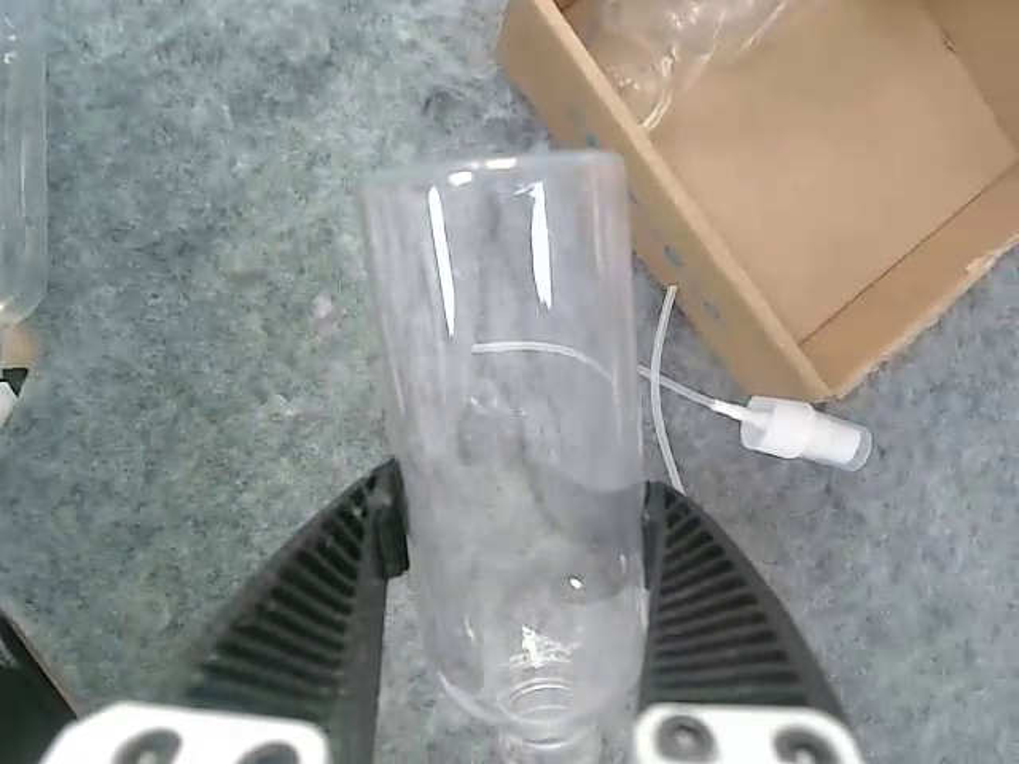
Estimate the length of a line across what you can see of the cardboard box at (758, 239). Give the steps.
True size ≈ 13.9 cm
Edges: (758, 46), (758, 393)
Size in the image = 393 − 46 = 347 px
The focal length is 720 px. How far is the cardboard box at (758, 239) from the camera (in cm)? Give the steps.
Distance from the camera = focal length × true size / size in the image = 720 × 13.9 / 347 = 28.8 cm
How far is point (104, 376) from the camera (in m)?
0.242
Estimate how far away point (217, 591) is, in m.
0.245
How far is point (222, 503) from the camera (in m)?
0.248
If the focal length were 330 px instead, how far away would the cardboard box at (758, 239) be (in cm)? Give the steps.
Distance from the camera = focal length × true size / size in the image = 330 × 13.9 / 347 = 13.2 cm
